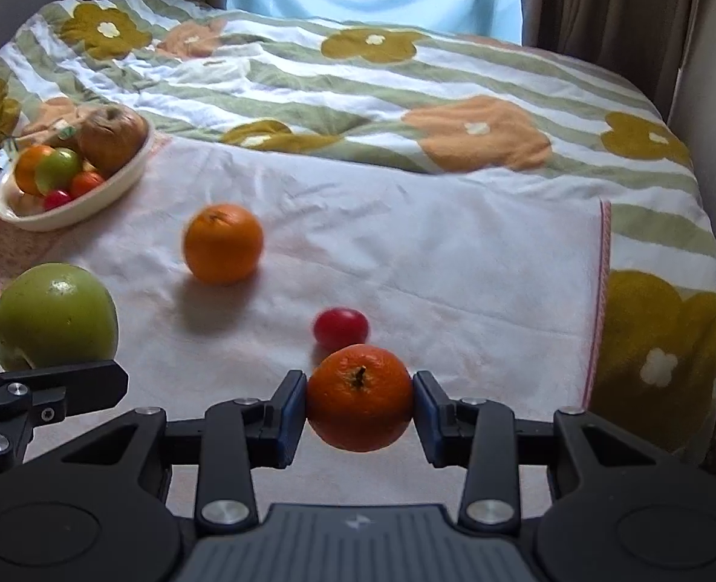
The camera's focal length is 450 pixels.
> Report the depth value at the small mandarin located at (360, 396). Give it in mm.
Approximately 128 millimetres
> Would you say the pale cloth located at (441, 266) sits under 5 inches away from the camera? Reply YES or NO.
NO
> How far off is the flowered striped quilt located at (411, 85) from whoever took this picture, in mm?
Approximately 919 millimetres
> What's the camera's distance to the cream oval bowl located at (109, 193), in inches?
Approximately 14.5 inches
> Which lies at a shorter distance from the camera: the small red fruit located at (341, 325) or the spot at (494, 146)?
The small red fruit located at (341, 325)
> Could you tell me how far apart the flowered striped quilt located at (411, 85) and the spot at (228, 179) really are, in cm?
Approximately 66.7 centimetres
